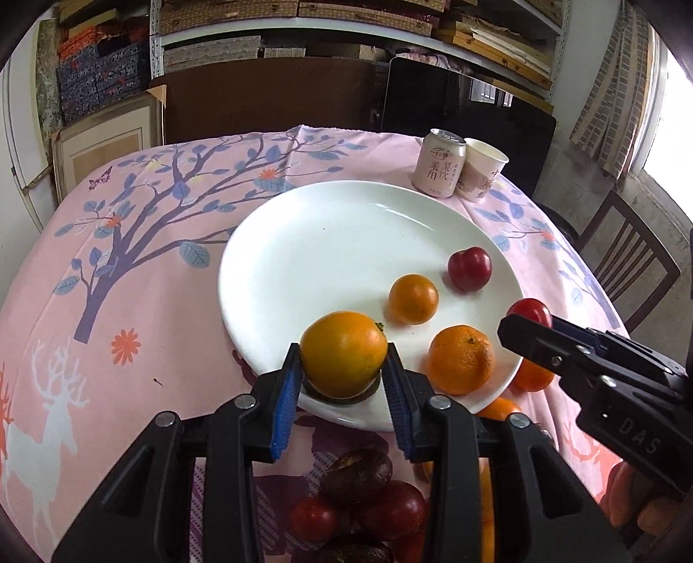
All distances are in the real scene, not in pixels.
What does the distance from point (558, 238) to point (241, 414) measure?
46.7 cm

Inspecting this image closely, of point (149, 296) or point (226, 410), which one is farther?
point (149, 296)

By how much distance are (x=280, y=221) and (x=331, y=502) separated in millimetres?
229

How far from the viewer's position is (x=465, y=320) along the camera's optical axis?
0.217 metres

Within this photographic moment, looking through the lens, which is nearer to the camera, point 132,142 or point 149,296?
point 149,296

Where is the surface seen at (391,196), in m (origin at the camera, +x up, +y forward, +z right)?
(0.097, 0.296, 0.051)

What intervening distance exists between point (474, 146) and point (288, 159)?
285 millimetres

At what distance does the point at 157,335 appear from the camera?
172mm

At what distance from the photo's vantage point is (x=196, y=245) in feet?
0.788

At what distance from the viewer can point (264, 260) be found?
0.723 ft

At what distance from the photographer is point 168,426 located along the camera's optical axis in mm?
59

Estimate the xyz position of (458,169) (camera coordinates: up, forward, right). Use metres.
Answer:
(0.156, 0.331, 0.157)

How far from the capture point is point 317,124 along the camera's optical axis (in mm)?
942

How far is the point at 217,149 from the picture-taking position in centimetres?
38.1

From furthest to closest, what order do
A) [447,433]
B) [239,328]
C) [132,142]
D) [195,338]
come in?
1. [132,142]
2. [195,338]
3. [239,328]
4. [447,433]

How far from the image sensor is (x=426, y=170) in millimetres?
342

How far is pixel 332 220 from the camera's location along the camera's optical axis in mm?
275

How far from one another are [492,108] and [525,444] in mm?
1291

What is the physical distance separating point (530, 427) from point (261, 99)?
112.3 centimetres

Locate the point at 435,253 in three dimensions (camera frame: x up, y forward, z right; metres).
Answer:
(0.029, 0.268, 0.092)

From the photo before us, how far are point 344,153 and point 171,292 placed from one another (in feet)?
1.122

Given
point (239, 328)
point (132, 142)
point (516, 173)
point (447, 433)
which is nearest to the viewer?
point (447, 433)

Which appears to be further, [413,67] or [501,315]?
[413,67]
